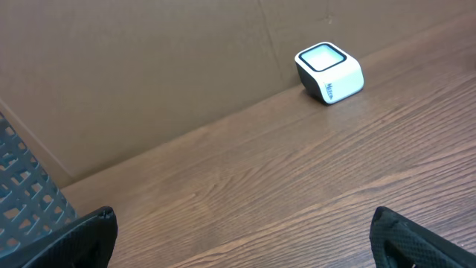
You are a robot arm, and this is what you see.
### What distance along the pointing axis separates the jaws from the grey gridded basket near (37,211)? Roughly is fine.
Around 6 inches forward.

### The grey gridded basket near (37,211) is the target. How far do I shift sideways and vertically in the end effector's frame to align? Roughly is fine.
It's 10 inches to the left and 6 inches down in the gripper's frame.

